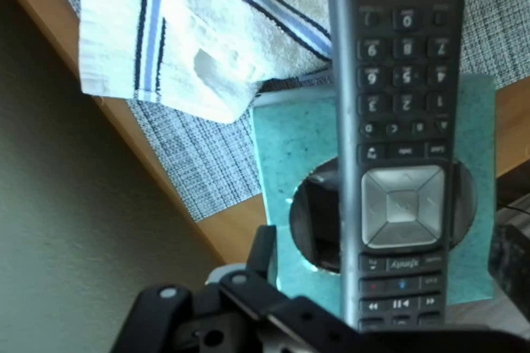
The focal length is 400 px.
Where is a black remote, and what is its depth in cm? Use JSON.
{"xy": [396, 26], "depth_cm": 13.2}
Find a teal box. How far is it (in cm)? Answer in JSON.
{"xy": [294, 122], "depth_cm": 16.9}
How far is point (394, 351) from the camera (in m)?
0.084
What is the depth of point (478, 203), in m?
0.191
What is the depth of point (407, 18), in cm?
13.1
